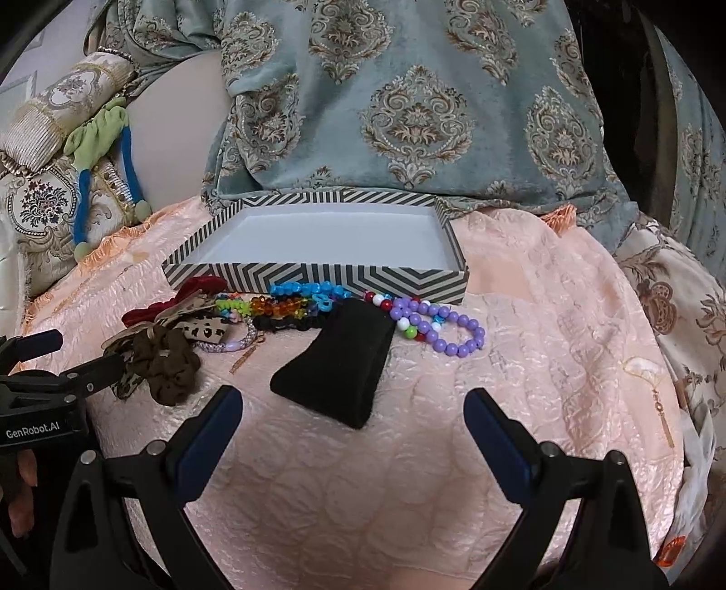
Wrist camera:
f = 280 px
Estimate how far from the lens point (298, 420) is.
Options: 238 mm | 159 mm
159 mm
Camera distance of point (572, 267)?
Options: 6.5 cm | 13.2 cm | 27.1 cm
27.1 cm
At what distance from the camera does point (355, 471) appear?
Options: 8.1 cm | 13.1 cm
13.1 cm
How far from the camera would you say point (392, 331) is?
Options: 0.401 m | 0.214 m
0.214 m
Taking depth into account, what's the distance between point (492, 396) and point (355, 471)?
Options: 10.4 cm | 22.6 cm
10.4 cm
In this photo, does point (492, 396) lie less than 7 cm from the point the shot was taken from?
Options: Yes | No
No
